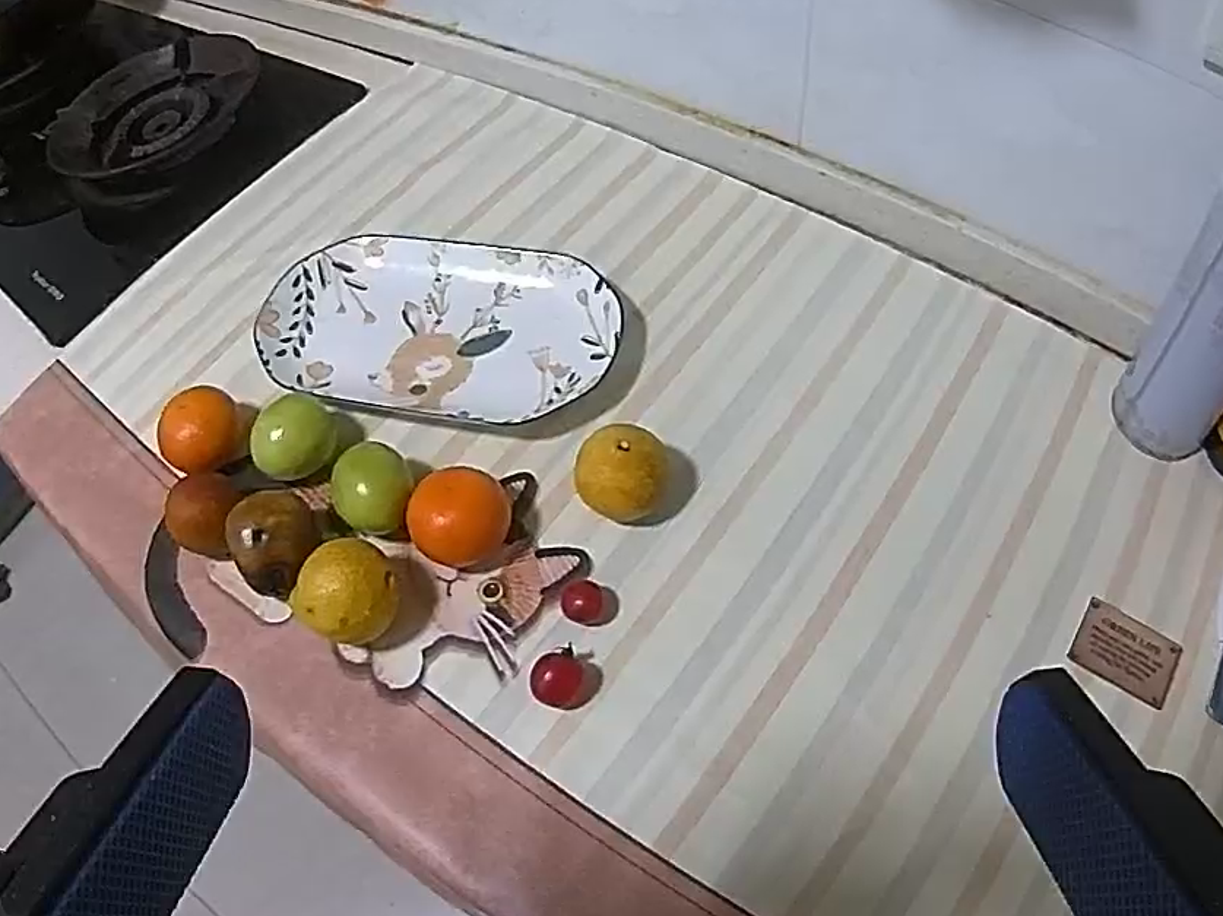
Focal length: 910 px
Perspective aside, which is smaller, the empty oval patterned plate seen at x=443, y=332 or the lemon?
The lemon

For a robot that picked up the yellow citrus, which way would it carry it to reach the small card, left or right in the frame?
Right

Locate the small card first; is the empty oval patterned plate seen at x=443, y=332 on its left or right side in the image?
Left

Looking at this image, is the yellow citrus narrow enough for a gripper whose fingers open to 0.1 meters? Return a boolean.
True

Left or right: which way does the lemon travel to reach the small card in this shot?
Right

